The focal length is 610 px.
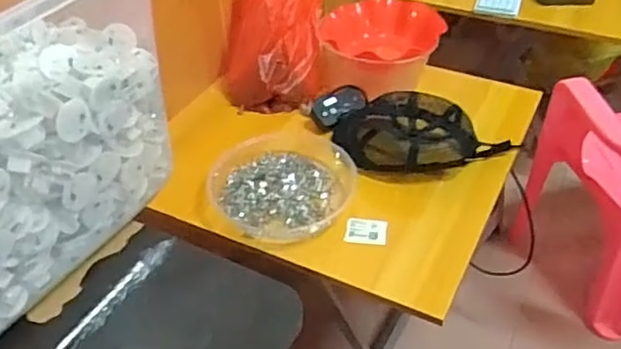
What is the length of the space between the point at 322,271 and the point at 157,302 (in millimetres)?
357

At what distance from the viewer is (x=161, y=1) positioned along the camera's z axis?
1080mm

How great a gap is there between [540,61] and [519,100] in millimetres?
791

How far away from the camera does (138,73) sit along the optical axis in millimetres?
532

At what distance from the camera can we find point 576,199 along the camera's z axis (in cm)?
164.7

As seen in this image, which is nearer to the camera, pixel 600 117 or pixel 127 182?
pixel 127 182

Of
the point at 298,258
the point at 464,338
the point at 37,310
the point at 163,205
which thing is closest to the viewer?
the point at 37,310

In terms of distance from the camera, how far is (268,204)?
0.96m

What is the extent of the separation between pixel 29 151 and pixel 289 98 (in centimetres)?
74.9

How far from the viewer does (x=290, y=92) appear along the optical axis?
1.16m

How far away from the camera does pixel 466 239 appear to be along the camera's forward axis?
35.57 inches

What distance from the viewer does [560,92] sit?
4.158 feet

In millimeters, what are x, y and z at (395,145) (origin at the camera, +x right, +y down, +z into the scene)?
(141, -47, 1012)

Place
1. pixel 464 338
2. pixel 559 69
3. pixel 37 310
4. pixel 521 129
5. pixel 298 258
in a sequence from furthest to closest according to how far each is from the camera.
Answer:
pixel 559 69 → pixel 464 338 → pixel 521 129 → pixel 298 258 → pixel 37 310

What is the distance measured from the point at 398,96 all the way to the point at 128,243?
60.7cm

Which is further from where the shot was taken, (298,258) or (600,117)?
(600,117)

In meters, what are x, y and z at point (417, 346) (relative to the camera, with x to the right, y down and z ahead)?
(0.220, 0.356, 1.257)

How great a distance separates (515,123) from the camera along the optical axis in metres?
1.13

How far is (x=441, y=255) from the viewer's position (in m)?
0.88

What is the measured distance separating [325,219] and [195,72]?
44.1 cm

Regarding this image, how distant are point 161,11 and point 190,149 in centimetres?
26.1

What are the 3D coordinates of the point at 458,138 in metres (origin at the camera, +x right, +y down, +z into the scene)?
(0.248, -0.060, 1.023)

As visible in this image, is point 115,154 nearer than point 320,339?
Yes
